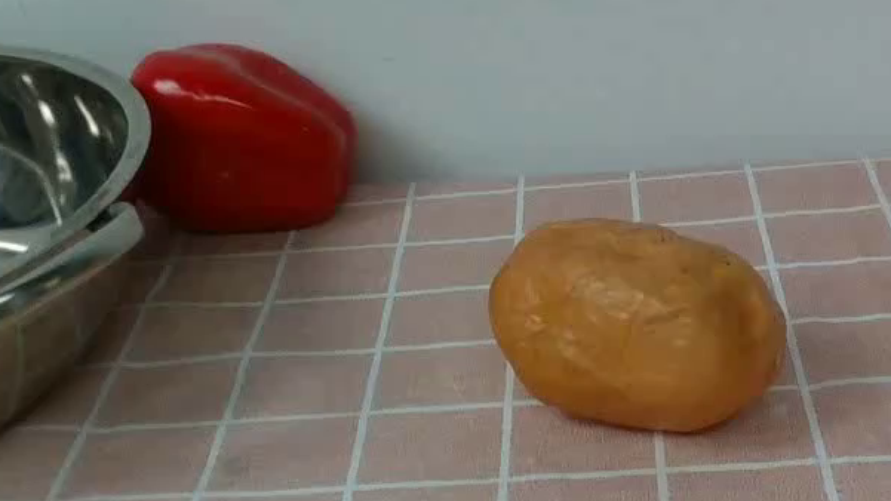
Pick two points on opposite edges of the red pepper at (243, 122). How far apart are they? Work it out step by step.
Real size ≈ 7.5 cm
Endpoints: (243, 48), (243, 231)
Apparent size = 231 - 48 = 183 px
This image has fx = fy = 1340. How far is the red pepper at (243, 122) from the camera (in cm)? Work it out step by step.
Distance from the camera = focal length · real size / apparent size = 1340 · 7.5 / 183 = 54.9 cm
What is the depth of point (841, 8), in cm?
53.2
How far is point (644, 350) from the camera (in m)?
0.389
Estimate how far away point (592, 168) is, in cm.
58.8
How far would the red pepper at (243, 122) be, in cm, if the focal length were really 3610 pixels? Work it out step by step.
Distance from the camera = focal length · real size / apparent size = 3610 · 7.5 / 183 = 148.0 cm
